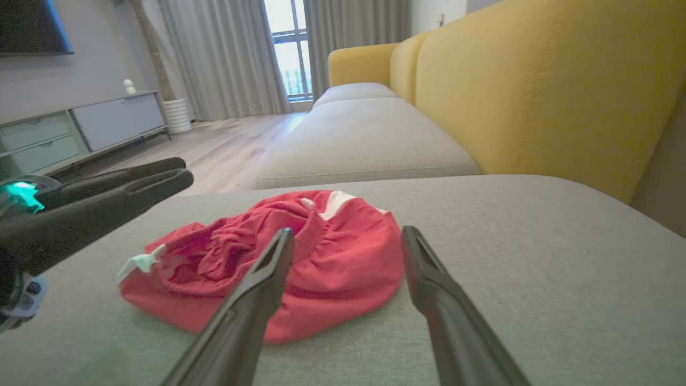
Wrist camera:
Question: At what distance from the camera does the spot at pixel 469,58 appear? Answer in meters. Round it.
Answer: 0.70

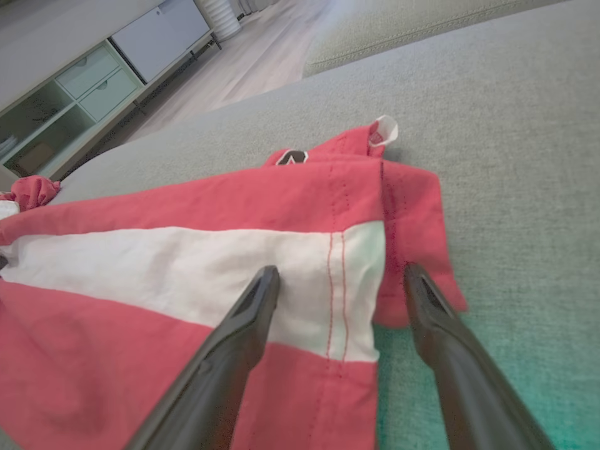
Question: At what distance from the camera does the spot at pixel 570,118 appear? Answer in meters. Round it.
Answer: 0.13

